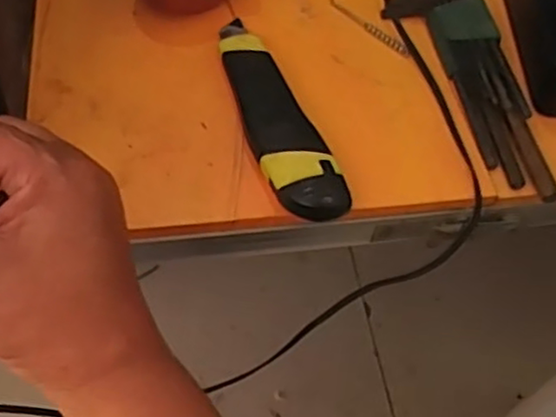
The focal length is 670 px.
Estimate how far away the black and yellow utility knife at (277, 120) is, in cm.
40.3
